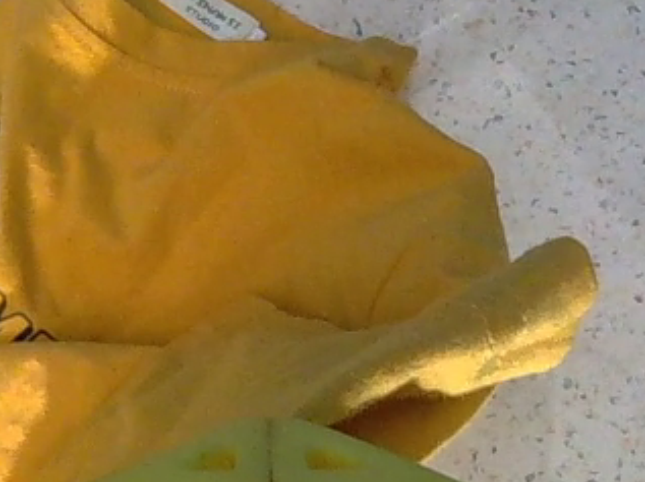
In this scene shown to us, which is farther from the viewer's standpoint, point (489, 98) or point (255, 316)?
point (489, 98)

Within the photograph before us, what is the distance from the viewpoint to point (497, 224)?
267 mm

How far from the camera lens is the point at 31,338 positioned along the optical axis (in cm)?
29.3

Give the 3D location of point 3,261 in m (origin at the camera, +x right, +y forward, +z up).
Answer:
(-0.118, 0.287, -0.008)

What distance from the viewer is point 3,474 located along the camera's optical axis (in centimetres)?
28.6

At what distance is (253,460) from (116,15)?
25.4 centimetres

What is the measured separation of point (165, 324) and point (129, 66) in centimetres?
10.0

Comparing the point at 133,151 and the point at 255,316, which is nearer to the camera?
the point at 255,316

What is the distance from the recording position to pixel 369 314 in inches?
10.24

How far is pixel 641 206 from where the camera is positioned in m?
0.288

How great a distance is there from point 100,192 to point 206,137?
0.149ft

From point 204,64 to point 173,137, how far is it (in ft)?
0.104

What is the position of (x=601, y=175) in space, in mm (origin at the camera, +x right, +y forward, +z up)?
(99, 292, 24)

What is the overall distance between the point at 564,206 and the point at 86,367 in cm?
17.9

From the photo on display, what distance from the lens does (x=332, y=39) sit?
0.310 m

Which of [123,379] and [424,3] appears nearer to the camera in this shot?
[123,379]

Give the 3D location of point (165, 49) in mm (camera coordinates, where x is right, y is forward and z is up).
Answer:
(-61, 302, 74)

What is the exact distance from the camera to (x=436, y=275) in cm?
24.9

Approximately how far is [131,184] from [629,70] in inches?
7.39

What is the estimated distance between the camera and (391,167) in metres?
0.276

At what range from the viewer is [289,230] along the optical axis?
0.283 meters
